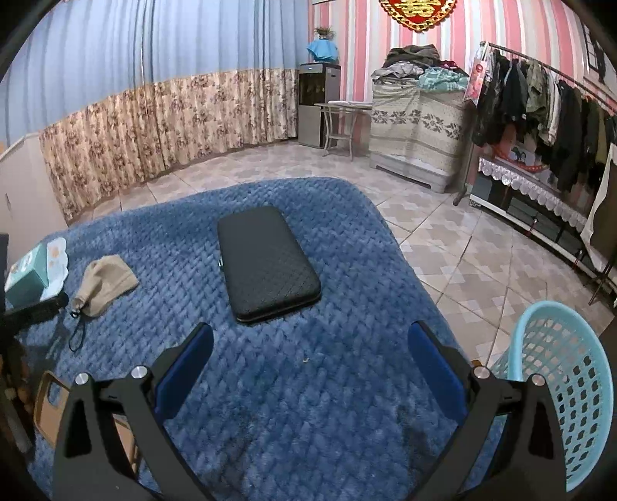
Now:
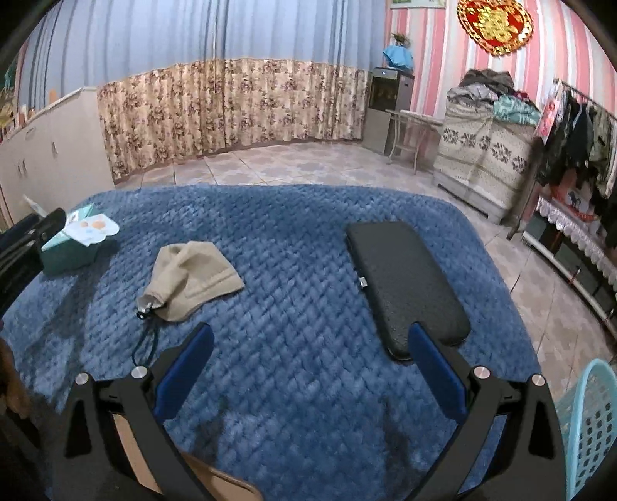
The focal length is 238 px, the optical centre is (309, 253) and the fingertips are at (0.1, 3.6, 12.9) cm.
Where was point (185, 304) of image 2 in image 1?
[100, 302]
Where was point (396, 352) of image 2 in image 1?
[239, 315]
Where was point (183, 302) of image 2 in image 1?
[99, 300]
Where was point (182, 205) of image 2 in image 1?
[105, 231]
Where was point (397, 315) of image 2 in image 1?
[245, 285]
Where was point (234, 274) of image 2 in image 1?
[131, 274]
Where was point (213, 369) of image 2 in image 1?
[115, 343]
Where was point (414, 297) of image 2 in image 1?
[265, 267]
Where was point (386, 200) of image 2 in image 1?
[263, 190]
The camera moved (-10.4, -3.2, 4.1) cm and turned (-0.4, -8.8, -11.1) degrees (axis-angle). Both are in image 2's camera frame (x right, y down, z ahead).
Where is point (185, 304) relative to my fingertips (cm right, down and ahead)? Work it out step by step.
Same point in image 1: (100, 302)
Lens distortion: too large to triangulate
Estimated depth ≈ 17.6 cm
Right of the camera ≈ -10.4 cm
Down from the camera ≈ 4.3 cm
Offset = (right, down, depth) - fingertips = (-10.4, 4.3, 17.6) - (0.1, 3.6, 12.9) = (-10.5, 0.7, 4.7) cm
Would the fingertips close on that exact spot? no
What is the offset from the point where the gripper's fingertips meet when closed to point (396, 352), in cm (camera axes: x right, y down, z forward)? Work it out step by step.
Same point in image 1: (239, 315)
Lens distortion: too large to triangulate
Estimated depth ≈ 15.7 cm
Right of the camera ≈ 6.4 cm
Down from the camera ≈ 7.3 cm
Offset = (right, down, depth) - fingertips = (6.4, 7.3, 15.7) - (0.1, 3.6, 12.9) = (6.3, 3.7, 2.8) cm
Would the fingertips close on that exact spot? no
